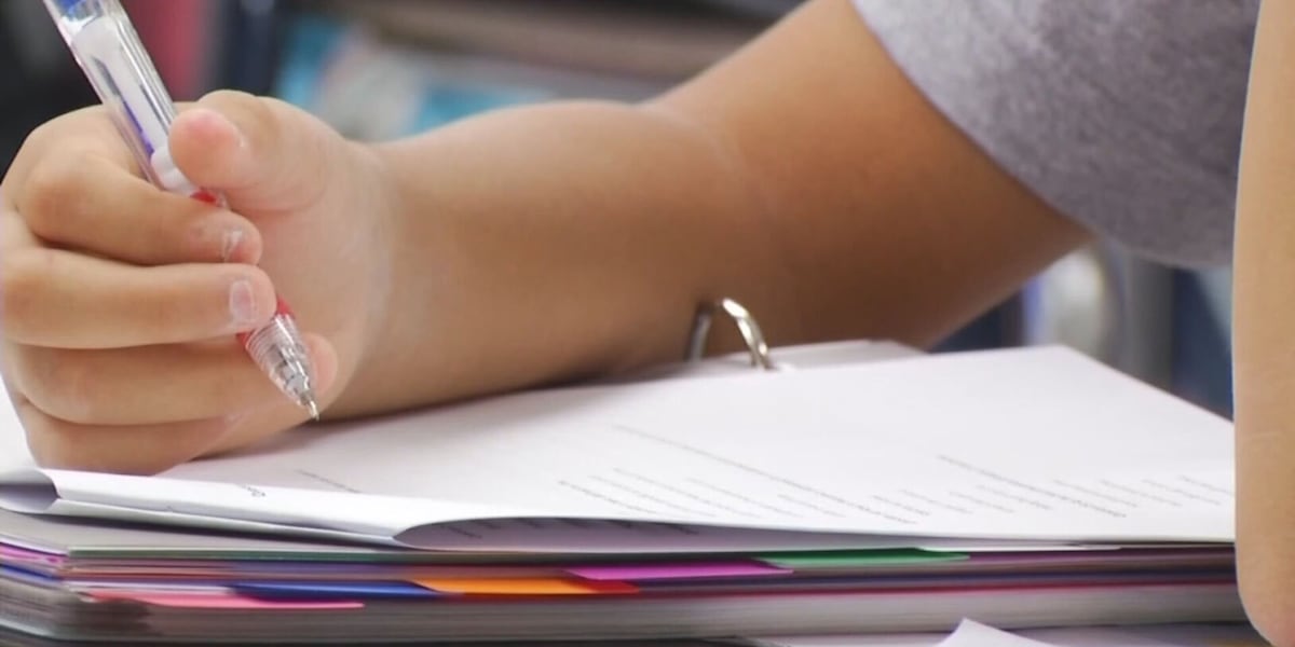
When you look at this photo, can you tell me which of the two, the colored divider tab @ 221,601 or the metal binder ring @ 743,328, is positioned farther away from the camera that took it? The more distant is the metal binder ring.
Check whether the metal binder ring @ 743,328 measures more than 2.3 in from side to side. no
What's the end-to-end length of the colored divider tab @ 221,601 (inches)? Maybe 2 in.
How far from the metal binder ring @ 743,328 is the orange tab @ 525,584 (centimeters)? About 25 cm.
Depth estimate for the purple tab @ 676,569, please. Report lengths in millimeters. Depth: 574 mm.
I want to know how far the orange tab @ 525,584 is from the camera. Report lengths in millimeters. About 566 mm.
